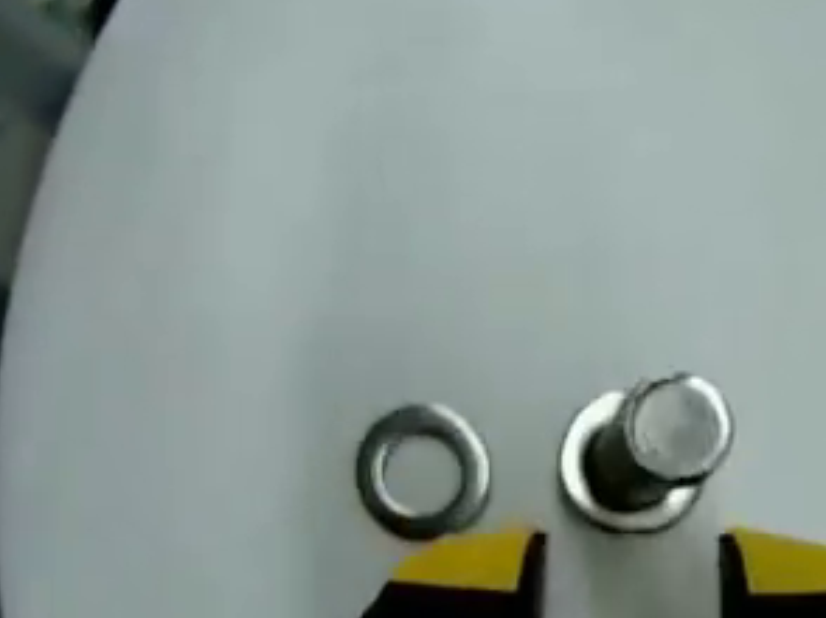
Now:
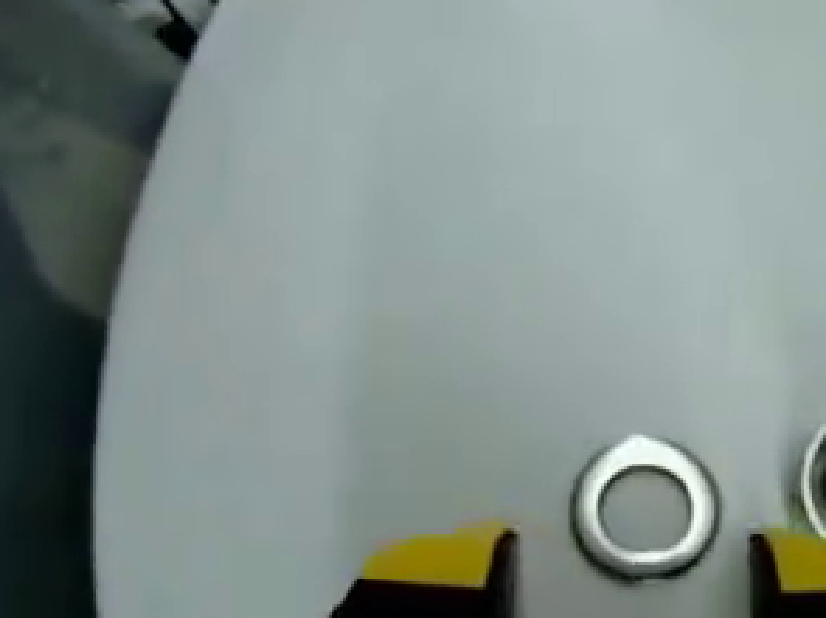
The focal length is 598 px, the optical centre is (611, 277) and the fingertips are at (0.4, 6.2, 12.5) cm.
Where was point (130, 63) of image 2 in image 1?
[39, 45]
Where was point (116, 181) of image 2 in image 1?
[27, 155]
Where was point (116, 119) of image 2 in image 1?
[28, 97]
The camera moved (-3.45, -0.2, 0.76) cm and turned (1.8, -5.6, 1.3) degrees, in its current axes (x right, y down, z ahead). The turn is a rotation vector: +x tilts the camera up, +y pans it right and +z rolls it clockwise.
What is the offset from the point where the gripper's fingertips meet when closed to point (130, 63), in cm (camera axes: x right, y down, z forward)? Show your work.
Same point in image 1: (39, 45)
Lens distortion: too large to triangulate
Depth: about 18.4 cm
Right of the camera: about -20.9 cm
Down from the camera: about -9.3 cm
Offset = (right, down, depth) - fingertips = (-20.9, -9.3, 18.4) - (0.4, 6.2, 12.5) = (-21.3, -15.5, 5.9) cm
Is that point where the fingertips would close? no
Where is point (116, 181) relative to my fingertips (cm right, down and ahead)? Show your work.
Same point in image 1: (27, 155)
Lens distortion: too large to triangulate
Depth: about 17.9 cm
Right of the camera: about -20.2 cm
Down from the camera: about -3.9 cm
Offset = (right, down, depth) - fingertips = (-20.2, -3.9, 17.9) - (0.4, 6.2, 12.5) = (-20.6, -10.1, 5.4) cm
Is that point where the fingertips would close? no
